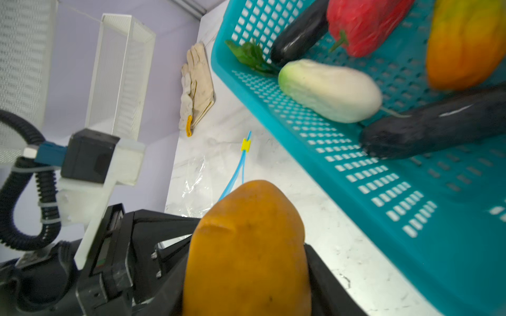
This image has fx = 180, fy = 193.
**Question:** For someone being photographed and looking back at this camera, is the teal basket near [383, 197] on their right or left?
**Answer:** left

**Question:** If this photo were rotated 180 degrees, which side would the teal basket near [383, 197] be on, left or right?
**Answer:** left

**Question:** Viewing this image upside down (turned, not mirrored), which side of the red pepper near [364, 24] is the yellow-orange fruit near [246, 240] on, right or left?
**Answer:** right

